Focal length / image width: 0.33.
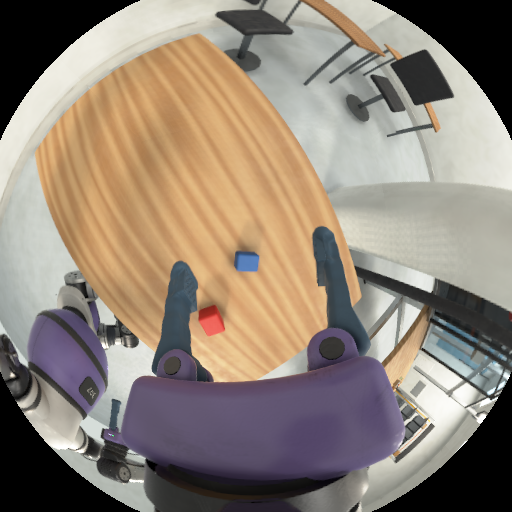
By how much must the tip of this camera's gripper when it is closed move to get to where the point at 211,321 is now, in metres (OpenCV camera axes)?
(-0.100, 0.152, 0.233)

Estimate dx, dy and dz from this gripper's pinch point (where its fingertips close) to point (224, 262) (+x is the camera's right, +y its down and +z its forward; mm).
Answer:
(-70, 14, 261)

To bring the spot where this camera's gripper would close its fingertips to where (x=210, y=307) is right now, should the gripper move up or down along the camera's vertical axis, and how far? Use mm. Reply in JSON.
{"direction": "down", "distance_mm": 127}

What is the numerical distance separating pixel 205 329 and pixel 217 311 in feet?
0.18

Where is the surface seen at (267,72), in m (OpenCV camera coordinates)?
(0.098, -1.561, 0.824)

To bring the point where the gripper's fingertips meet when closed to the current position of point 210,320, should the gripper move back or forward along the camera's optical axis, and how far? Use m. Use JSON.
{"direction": "forward", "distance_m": 0.232}

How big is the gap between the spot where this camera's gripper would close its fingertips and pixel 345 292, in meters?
0.08

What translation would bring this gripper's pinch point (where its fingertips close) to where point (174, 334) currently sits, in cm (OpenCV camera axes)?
(-3.8, 3.9, -6.1)

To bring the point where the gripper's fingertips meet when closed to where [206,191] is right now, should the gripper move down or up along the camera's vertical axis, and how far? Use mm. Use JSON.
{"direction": "up", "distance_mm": 145}

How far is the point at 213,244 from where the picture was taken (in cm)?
37.9

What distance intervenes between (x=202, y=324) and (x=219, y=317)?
45 mm

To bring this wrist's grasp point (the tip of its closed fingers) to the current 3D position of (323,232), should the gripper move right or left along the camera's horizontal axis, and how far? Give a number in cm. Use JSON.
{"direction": "right", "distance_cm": 5.2}

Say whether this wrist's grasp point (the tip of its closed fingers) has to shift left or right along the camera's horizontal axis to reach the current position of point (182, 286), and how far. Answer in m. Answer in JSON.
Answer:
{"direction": "left", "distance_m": 0.045}

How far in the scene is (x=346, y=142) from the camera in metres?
1.17

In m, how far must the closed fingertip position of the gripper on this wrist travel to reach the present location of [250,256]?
0.23

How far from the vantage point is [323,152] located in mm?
1138

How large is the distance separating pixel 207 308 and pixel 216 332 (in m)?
0.06

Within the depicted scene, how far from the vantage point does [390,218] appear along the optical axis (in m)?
0.64

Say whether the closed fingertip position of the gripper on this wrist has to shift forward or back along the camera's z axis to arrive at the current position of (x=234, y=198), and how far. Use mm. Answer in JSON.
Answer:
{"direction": "forward", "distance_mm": 232}

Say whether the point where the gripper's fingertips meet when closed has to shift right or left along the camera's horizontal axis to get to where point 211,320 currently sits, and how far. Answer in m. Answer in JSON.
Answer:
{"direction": "left", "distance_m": 0.100}
